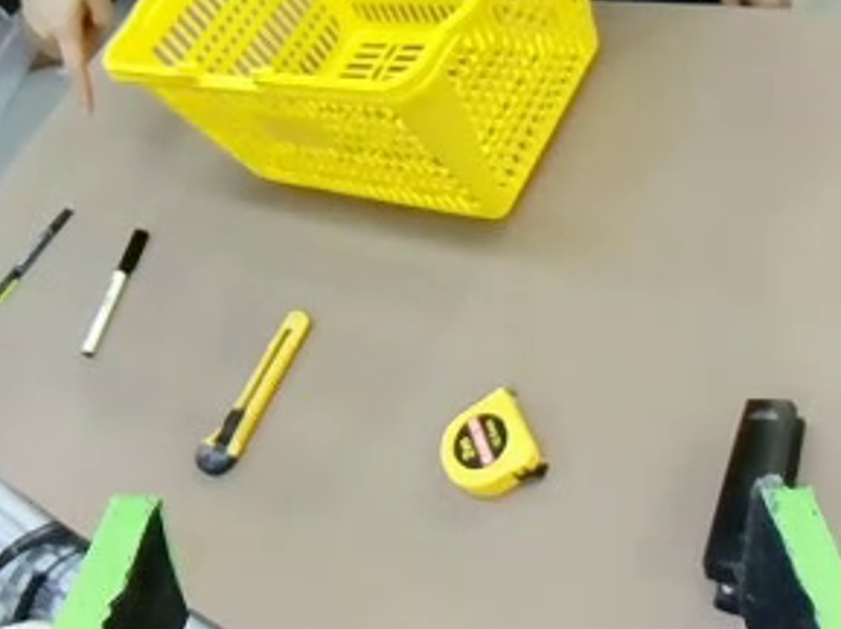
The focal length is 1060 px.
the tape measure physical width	58 millimetres
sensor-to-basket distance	1001 millimetres
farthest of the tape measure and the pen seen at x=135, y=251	the pen
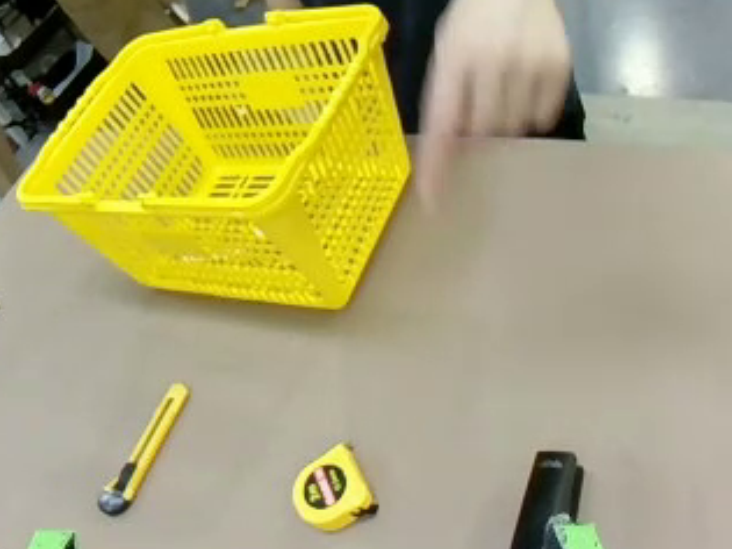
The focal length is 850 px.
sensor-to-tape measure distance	648 millimetres
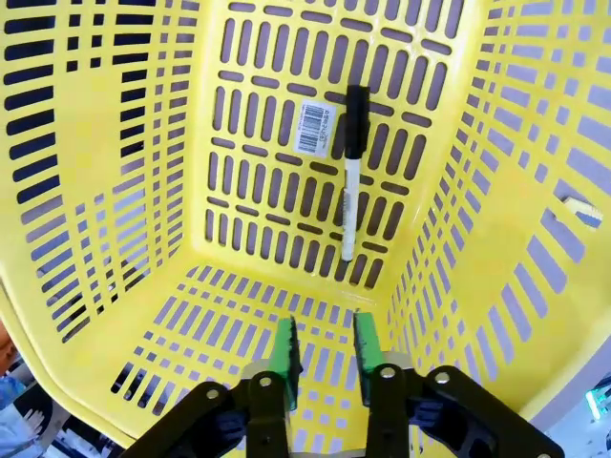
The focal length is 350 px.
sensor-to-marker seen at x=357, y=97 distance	211 millimetres
